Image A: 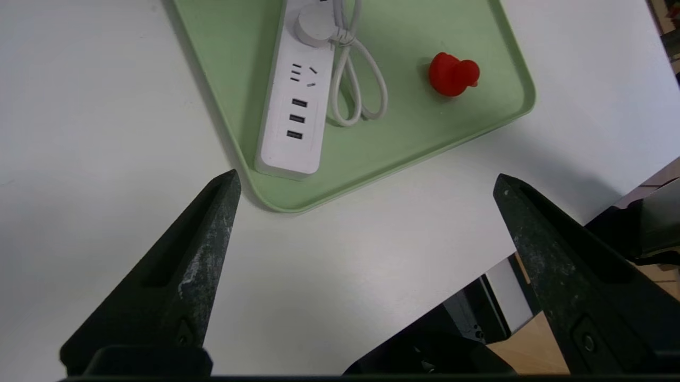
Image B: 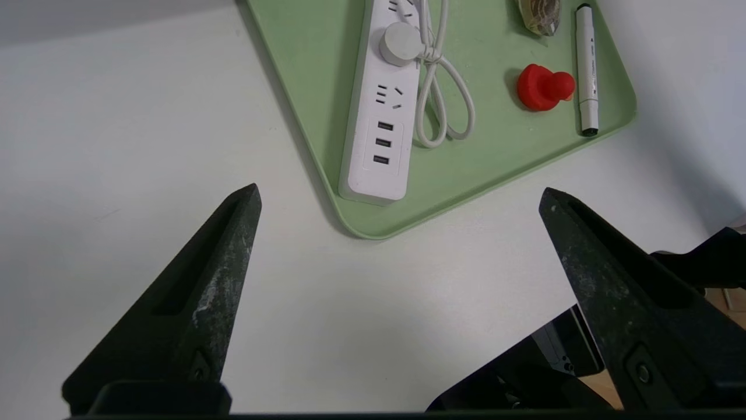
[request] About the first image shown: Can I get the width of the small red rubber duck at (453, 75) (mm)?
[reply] 53
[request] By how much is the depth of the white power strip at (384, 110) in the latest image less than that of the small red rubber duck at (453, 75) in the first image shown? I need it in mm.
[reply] 61
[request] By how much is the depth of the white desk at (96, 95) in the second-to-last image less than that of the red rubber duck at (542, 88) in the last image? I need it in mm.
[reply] 111
